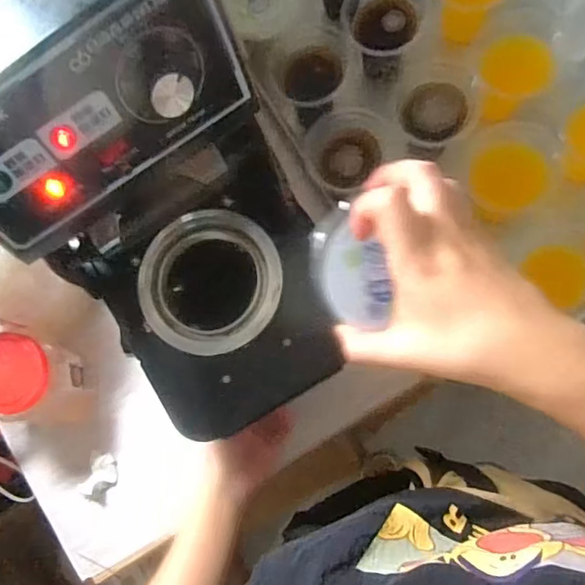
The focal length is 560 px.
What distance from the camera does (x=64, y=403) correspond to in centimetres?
66.7

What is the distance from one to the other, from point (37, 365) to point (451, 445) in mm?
1037

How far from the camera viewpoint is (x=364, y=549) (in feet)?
1.064

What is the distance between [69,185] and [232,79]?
129 millimetres

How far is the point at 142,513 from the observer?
0.646 meters

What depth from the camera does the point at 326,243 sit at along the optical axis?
1.212 ft

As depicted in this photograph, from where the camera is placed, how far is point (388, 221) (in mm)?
321

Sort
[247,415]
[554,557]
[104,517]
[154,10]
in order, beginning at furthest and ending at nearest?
[104,517], [247,415], [154,10], [554,557]

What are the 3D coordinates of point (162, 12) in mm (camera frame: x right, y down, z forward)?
(-75, -153, 348)

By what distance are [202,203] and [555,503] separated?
16.63 inches

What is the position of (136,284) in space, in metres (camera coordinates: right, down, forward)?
(-0.146, -0.004, 0.519)

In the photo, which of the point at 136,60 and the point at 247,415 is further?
the point at 247,415

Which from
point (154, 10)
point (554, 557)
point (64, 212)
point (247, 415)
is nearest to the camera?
point (554, 557)

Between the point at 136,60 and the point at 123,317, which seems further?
the point at 123,317

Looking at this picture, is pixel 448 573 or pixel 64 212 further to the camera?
pixel 64 212

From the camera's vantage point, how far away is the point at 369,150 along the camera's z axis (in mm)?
653

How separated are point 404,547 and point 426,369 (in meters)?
0.118

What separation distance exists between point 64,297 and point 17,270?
0.058 m

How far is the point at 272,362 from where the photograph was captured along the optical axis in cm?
50.1

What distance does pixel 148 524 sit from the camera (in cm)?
64.4

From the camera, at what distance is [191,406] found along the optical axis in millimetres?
500

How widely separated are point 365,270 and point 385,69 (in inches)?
18.15

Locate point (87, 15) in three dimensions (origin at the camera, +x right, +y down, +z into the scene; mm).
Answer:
(-113, -145, 331)
